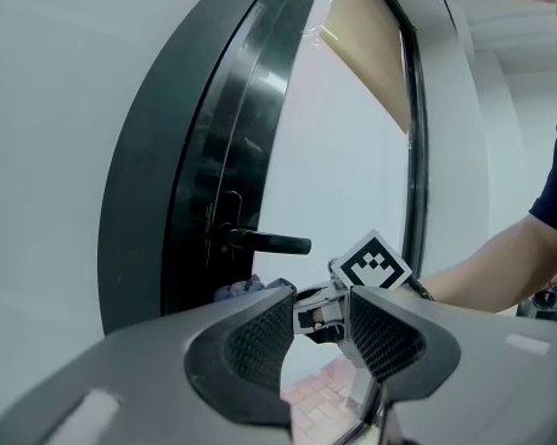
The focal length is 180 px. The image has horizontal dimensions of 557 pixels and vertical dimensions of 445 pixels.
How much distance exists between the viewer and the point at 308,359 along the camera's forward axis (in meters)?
0.383

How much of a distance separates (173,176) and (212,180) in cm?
4.4

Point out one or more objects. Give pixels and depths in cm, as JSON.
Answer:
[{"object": "handle", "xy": [268, 243], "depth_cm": 22.9}]

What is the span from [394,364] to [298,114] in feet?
1.199

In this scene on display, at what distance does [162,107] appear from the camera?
148 mm

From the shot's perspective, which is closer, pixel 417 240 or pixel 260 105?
pixel 260 105

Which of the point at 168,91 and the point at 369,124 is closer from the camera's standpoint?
the point at 168,91

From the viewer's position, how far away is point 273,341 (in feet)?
0.342

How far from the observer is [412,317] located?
6.1 cm

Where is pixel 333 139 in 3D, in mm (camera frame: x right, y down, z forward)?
(119, -187, 371)

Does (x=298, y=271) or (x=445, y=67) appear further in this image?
(x=445, y=67)

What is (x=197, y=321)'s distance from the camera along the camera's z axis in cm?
7.7

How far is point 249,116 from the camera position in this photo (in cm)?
24.4

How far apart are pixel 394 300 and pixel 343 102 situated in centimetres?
45.9

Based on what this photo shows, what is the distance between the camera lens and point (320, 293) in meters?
0.214

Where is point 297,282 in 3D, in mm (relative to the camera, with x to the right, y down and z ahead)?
(34, 117, 350)

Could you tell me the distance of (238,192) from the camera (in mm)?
254

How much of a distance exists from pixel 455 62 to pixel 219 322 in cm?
140.5
